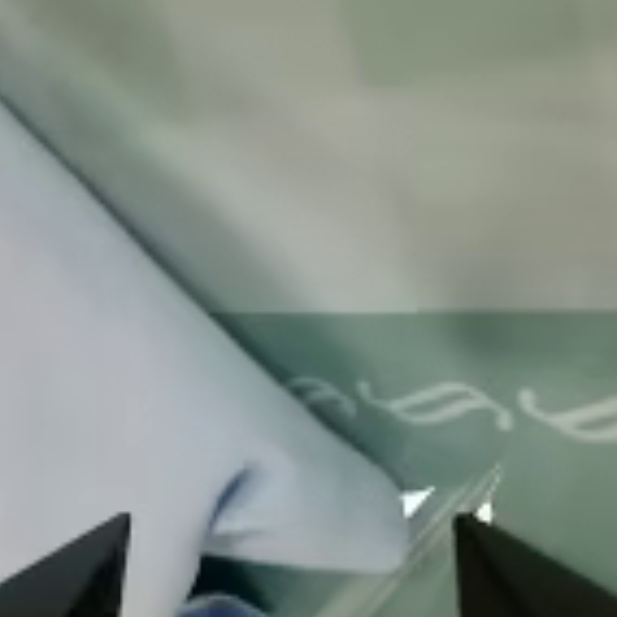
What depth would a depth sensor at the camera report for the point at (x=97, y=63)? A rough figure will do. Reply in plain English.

It's about 21 centimeters away.

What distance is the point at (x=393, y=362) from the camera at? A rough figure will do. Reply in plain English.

Estimated at 20 centimeters.

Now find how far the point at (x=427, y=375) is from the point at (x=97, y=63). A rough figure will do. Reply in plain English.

About 9 centimeters apart.

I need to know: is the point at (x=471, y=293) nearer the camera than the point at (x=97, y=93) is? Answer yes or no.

yes

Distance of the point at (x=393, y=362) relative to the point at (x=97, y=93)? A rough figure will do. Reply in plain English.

The distance is about 8 centimeters.

